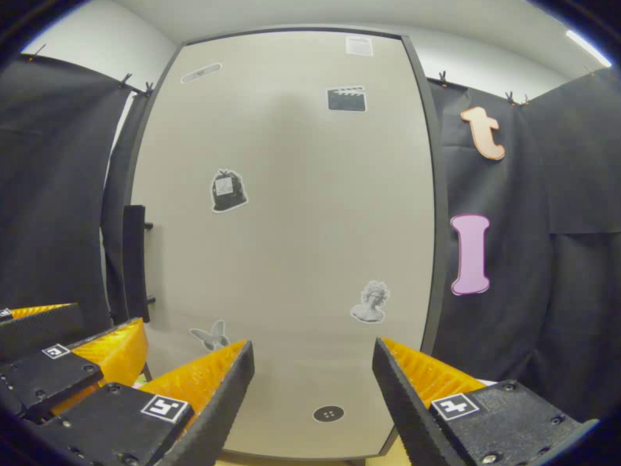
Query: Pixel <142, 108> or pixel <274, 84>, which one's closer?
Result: Pixel <274, 84>
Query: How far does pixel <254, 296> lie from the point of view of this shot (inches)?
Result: 8.8 inches
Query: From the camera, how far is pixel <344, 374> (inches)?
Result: 8.9 inches
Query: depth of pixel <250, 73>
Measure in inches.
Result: 9.4 inches
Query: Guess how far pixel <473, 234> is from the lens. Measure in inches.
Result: 28.8 inches
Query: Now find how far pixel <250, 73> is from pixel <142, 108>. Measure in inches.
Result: 39.3 inches
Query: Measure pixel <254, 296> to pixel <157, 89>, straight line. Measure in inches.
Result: 12.4 inches
